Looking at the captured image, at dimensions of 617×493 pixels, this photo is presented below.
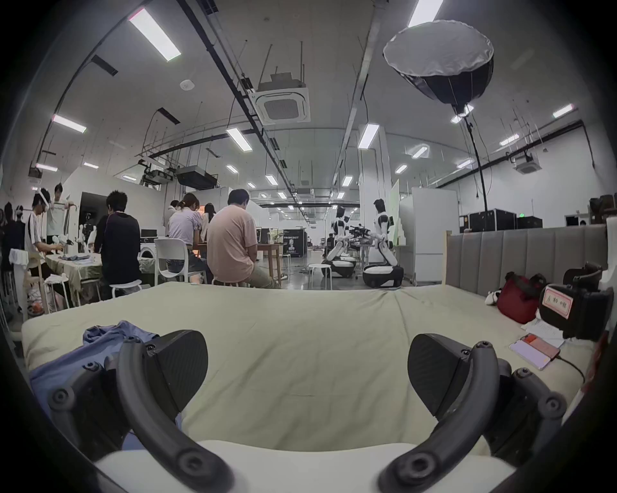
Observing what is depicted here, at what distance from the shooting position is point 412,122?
15.246ft

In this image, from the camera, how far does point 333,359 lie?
0.385 m

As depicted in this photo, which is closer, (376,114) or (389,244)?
(389,244)

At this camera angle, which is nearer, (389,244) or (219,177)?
(389,244)

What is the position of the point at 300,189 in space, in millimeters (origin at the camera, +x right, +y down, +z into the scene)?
(-395, -2608, 8003)

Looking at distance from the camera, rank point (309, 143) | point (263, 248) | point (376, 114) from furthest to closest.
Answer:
point (309, 143) → point (376, 114) → point (263, 248)

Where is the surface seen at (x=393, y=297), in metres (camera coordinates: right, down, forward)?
(0.438, 0.264, 0.868)

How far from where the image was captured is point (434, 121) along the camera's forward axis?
4.271m

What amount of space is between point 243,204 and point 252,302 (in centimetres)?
111.4

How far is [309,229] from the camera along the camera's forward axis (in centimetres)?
760.1

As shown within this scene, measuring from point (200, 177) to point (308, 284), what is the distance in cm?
573.0

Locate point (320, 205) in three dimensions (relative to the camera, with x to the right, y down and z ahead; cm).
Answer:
(47.5, -177.0, 763.7)

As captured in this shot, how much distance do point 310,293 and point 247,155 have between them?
23.216ft

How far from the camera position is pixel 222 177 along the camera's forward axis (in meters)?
6.919

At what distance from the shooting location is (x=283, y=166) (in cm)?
759.6

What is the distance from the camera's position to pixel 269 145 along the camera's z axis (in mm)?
5415

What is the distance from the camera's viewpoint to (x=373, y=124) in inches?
129.55

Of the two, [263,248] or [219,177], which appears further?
[219,177]

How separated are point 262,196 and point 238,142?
4.106m

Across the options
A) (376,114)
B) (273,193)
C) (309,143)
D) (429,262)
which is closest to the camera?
(429,262)

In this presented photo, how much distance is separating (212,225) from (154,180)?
681.5 centimetres

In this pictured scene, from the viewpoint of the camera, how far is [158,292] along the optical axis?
0.795 metres

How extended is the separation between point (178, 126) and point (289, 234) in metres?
6.153
